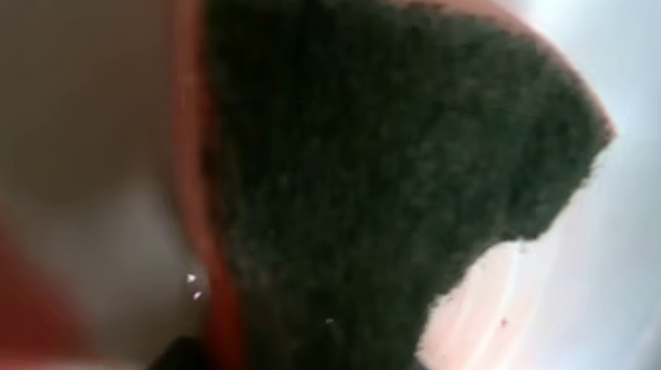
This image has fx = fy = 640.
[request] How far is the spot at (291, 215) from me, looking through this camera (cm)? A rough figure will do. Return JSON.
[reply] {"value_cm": 6}
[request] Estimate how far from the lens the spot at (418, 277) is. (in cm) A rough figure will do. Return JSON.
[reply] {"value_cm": 7}
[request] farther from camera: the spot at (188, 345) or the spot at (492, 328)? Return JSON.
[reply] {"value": "spot at (492, 328)"}
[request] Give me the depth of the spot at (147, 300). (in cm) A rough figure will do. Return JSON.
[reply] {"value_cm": 9}
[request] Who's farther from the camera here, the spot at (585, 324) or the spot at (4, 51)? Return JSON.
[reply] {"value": "spot at (585, 324)"}
